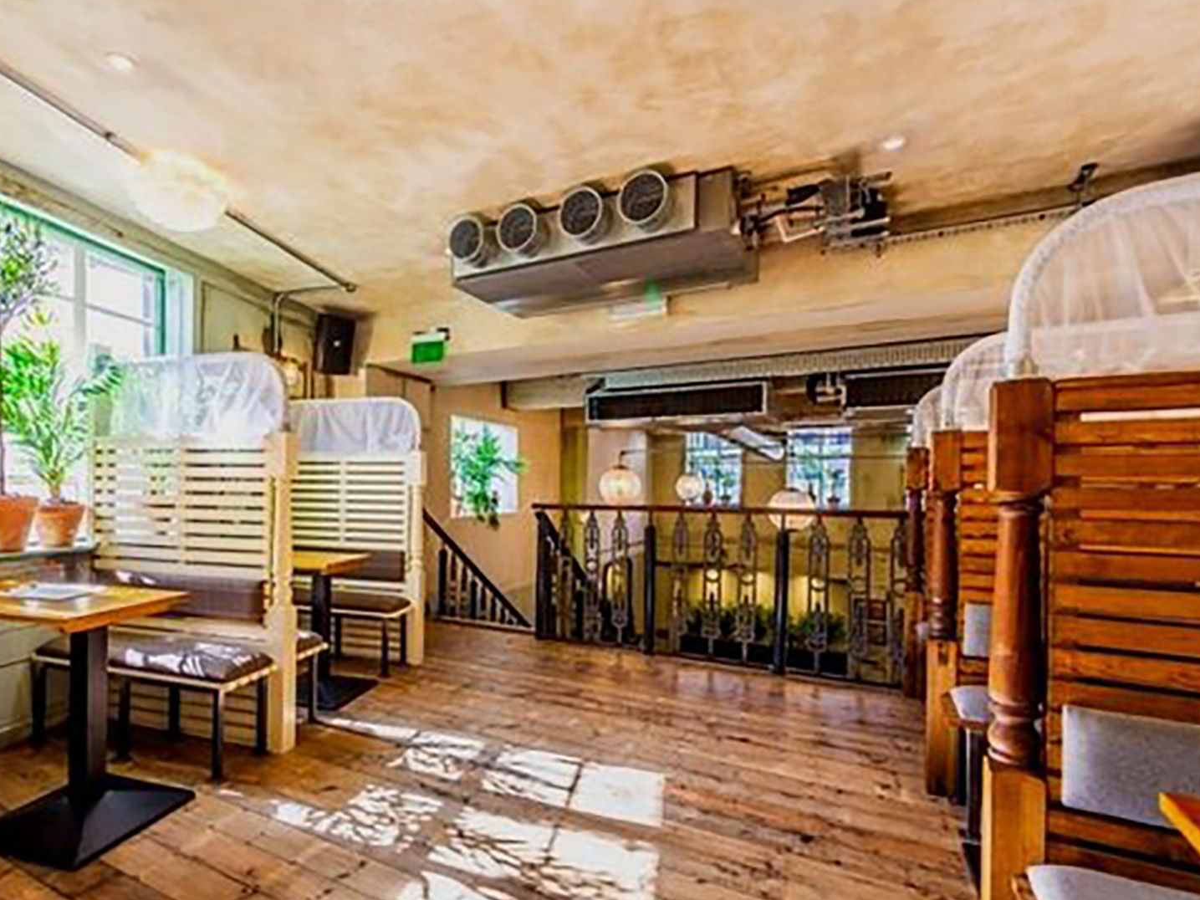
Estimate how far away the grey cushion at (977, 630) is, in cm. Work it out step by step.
Opposite edges: (977, 603), (974, 658)
True size: about 21.3 cm
Size in the image = sqrt((977 - 974)^2 + (658 - 603)^2) = 55 px
Focal length: about 670 px
Depth = focal length * true size / size in the image = 670 * 21.3 / 55 = 259.5 cm
